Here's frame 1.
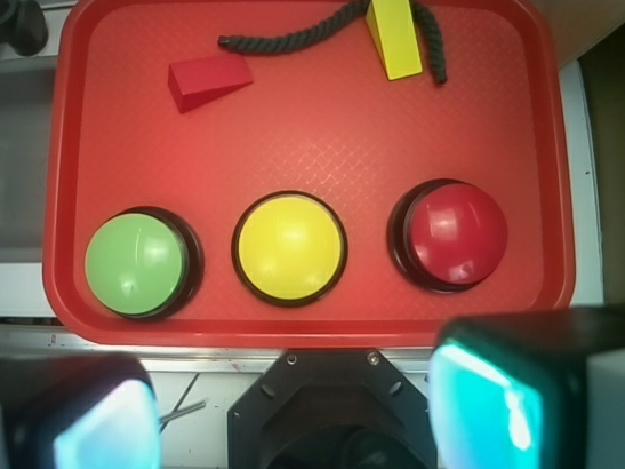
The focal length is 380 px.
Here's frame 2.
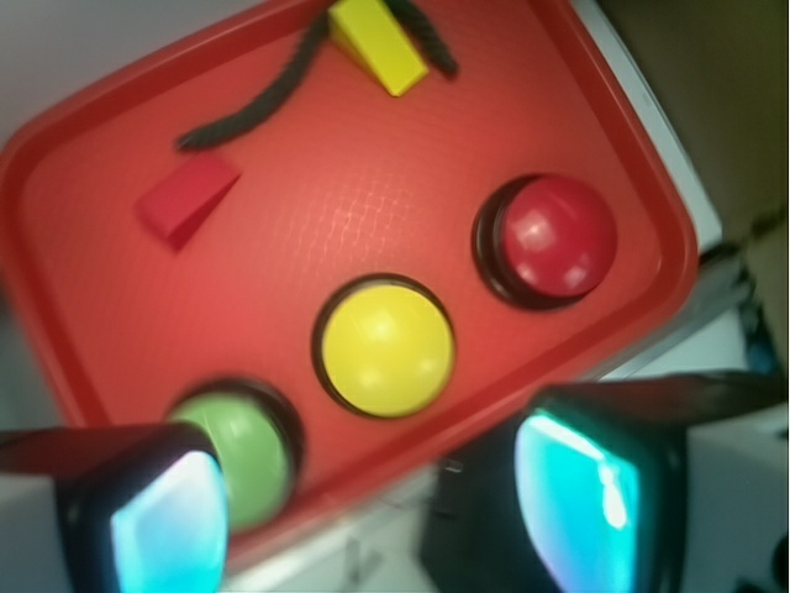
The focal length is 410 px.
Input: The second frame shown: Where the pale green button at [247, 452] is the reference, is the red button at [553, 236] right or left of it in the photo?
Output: right
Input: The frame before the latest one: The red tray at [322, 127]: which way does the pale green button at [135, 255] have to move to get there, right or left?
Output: right
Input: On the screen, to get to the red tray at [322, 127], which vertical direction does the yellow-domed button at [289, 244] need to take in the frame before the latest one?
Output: up
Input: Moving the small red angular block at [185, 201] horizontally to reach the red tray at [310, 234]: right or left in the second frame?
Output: right
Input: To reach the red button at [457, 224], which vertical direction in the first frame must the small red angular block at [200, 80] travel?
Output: down
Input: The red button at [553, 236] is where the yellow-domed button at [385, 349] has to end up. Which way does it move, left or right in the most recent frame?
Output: right
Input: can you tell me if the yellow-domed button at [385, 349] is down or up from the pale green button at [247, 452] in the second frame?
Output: up
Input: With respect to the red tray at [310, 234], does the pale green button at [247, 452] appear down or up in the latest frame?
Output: down
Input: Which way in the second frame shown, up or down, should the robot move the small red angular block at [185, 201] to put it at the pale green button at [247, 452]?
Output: down
